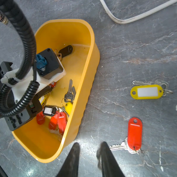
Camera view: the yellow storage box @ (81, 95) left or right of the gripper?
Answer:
left
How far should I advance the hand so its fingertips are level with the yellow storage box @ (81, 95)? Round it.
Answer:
approximately 0.08 metres
